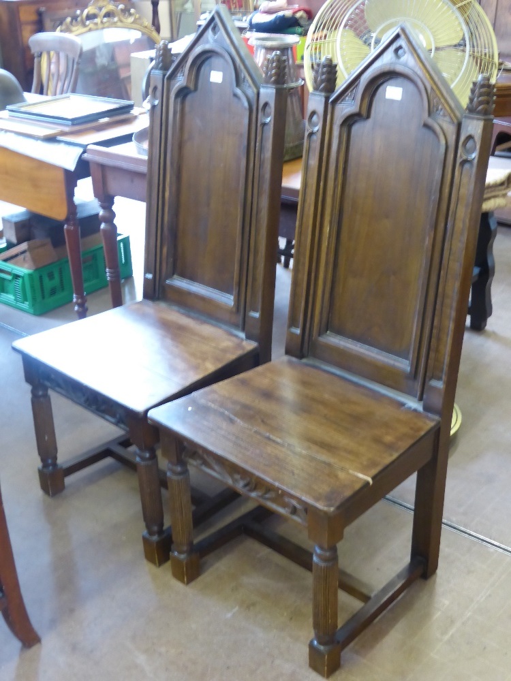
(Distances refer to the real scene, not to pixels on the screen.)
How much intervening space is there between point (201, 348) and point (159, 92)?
646mm

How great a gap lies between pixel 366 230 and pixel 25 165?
149cm

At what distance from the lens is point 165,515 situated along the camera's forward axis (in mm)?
1874

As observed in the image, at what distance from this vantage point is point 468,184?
1.29m

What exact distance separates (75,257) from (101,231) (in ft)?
0.81

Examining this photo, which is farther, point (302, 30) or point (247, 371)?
point (302, 30)

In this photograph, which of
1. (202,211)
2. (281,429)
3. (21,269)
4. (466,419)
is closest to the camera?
(281,429)

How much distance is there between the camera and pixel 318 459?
4.26 feet

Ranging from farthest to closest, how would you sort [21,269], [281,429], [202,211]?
[21,269] → [202,211] → [281,429]

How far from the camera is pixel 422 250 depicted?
4.58 feet

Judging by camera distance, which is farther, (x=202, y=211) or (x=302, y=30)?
(x=302, y=30)

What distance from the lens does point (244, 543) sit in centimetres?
177

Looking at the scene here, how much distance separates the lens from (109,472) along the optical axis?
80.3 inches

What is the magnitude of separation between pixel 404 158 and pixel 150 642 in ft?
3.61

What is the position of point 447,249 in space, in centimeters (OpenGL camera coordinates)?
(36, 17, -135)

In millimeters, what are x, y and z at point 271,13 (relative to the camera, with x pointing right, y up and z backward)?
(52, 1072, -2373)

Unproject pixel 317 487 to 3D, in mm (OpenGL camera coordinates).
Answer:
(106, -250, -1228)

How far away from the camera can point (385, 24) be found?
6.14 feet

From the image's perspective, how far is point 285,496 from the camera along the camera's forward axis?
1.25 meters

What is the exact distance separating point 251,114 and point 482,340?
4.87 ft

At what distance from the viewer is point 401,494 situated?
1.93m

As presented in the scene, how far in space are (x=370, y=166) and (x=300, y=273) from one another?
0.94ft

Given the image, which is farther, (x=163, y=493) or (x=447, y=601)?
(x=163, y=493)
